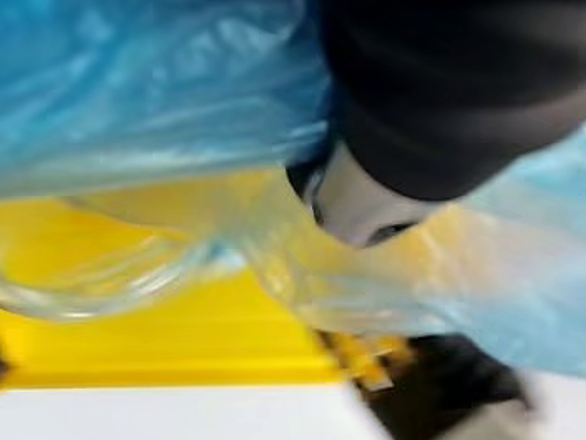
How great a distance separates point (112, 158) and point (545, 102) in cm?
6.1

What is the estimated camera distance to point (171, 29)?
0.063m

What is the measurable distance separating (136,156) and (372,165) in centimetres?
3.8

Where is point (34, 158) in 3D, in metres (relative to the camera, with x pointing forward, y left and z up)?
(0.072, 0.038, 0.009)

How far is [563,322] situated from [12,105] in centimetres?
13.3

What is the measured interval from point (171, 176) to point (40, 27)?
0.039 m

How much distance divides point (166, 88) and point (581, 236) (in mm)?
102

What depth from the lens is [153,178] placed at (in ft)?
0.295

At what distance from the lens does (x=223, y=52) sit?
67mm

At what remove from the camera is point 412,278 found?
0.129 meters

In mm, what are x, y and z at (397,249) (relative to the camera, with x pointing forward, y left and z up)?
(129, -26, -7)

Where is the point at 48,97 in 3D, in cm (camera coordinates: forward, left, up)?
(6.4, 3.2, 1.6)

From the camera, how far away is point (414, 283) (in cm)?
12.9

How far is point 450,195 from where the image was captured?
8.1cm

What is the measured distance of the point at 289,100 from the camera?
75 millimetres

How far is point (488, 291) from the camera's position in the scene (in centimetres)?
12.5

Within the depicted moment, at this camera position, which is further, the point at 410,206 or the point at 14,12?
the point at 410,206

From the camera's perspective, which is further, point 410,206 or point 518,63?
point 410,206

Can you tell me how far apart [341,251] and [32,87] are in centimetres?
9.0

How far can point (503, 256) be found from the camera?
0.121 m
